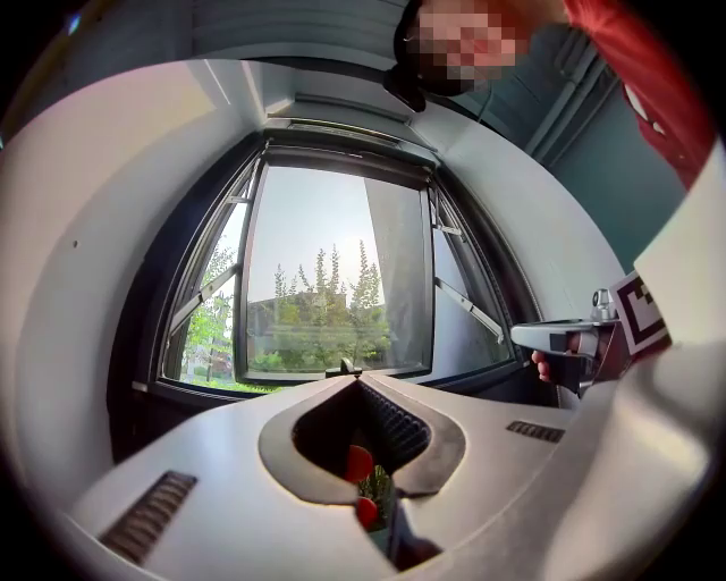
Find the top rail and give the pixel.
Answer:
[339, 124]

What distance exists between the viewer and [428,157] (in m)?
0.666

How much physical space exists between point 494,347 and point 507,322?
0.107m

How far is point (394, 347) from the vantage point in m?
0.614

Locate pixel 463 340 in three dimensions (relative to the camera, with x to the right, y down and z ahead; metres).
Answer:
(0.381, 0.186, 0.571)

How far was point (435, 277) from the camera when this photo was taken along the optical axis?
621mm

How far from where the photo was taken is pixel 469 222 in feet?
1.508

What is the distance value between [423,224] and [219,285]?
73.3 centimetres

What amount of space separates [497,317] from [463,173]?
54.9 cm

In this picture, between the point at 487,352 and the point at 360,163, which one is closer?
the point at 487,352

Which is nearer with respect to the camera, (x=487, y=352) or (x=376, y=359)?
(x=487, y=352)

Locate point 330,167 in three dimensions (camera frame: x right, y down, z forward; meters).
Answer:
(-0.114, -0.469, 0.564)

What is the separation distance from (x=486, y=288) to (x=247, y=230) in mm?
717

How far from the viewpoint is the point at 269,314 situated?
500mm

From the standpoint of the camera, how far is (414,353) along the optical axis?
0.635m

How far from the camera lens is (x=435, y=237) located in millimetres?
644

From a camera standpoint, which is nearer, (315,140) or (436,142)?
(315,140)

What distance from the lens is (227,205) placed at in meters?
0.340
